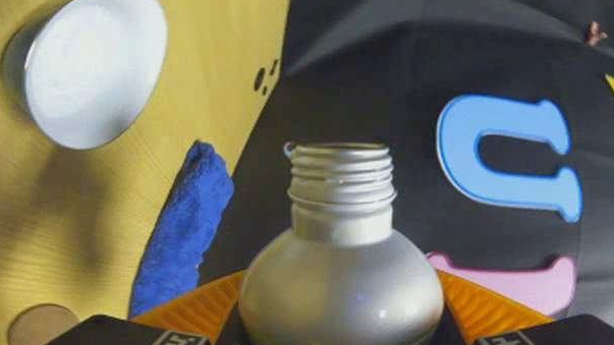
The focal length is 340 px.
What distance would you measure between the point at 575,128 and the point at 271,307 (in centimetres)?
74.3

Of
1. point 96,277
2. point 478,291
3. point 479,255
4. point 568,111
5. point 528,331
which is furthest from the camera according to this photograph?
point 568,111

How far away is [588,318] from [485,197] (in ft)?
1.45

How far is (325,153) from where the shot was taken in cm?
9.4

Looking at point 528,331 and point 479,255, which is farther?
point 479,255

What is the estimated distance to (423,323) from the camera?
3.46 inches

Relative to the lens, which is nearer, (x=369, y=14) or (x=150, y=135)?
(x=150, y=135)

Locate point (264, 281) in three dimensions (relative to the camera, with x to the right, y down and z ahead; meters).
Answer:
(-0.013, 0.038, 0.097)

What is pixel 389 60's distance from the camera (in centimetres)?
67.6

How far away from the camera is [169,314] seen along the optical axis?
0.10 m

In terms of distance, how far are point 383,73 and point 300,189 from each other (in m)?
0.65

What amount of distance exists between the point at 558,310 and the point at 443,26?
0.69m

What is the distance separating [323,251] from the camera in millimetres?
95

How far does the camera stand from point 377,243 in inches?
3.82

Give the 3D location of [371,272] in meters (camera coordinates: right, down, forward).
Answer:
(0.018, 0.032, 0.090)

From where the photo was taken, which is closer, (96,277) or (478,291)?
(478,291)

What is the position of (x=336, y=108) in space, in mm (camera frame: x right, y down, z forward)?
(58, -146, 656)

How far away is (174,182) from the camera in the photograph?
0.984 ft

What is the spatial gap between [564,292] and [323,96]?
23.43 inches

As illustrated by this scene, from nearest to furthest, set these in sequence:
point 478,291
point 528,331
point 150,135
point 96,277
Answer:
point 528,331 → point 478,291 → point 96,277 → point 150,135

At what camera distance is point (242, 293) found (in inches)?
4.09

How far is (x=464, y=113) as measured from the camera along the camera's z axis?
577mm

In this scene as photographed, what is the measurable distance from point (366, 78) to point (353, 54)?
0.249 feet
